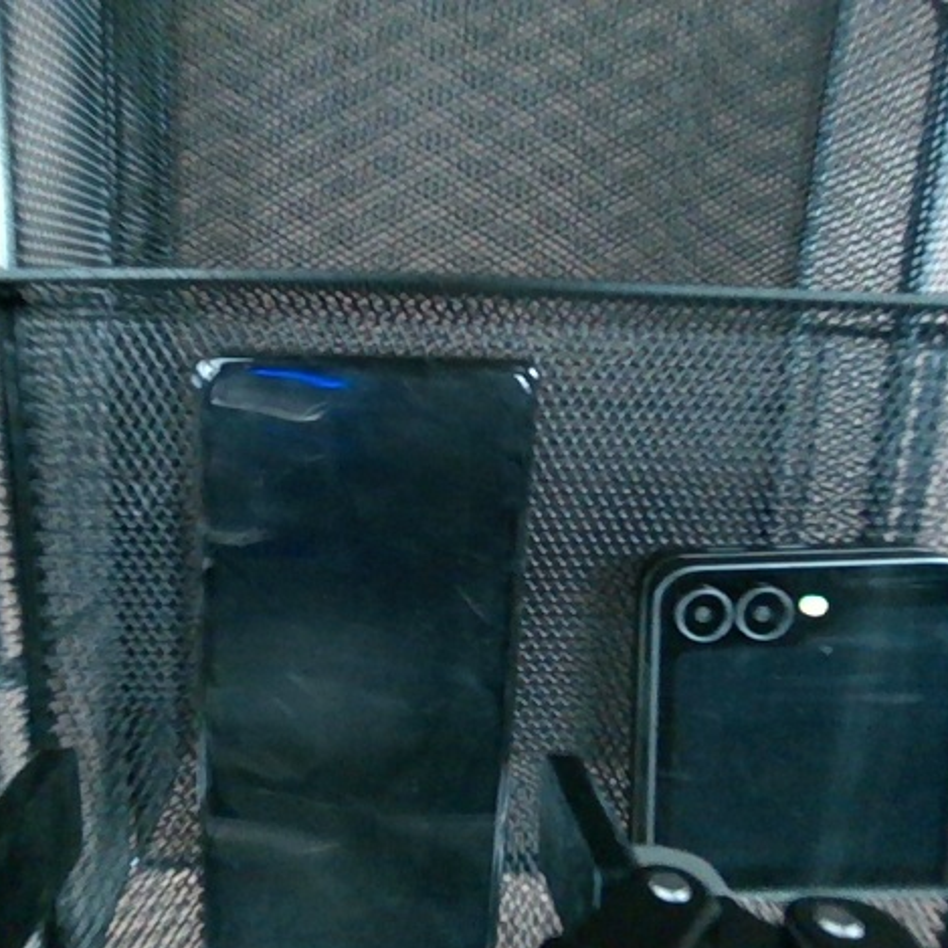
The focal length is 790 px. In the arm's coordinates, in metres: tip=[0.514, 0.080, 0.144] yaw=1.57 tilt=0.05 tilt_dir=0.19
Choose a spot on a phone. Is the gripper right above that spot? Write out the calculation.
Phone: pixel (801, 672)
Where the gripper would land: (319, 753)
Offset right in the picture ~ 0.107 m
Offset up in the picture ~ 0.015 m
Picture right, in the arm's axes = (cos(yaw), sin(yaw)) = (cos(1.57), sin(1.57)) = (0.001, 1.000)
Picture up, in the arm's axes = (-sin(yaw), cos(yaw)) = (-1.000, 0.001)
Move = offset right * picture right + offset up * picture up = 0.107 * (0.001, 1.000) + 0.015 * (-1.000, 0.001) = (-0.015, 0.107) m
New position = tip + move = (0.514, 0.080) + (-0.015, 0.107) = (0.499, 0.187) m
Length of the move = sqrt((-0.015)**2 + 0.107**2) = 0.108 m
Lined up (within 0.02 m)? 0.108 >= 0.02, so no
